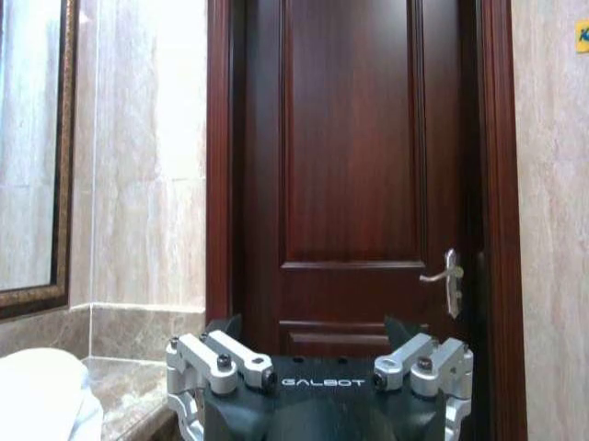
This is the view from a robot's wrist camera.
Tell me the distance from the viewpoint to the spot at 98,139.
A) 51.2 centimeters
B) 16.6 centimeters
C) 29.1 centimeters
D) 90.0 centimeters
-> D
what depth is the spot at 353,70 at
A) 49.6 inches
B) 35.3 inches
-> B
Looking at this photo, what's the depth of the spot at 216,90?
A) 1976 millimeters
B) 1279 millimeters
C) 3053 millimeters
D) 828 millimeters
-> D
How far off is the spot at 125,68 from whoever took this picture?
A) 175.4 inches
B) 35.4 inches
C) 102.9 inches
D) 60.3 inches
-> B
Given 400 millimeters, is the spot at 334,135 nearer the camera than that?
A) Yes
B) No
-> B
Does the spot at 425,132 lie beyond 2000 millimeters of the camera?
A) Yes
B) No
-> B
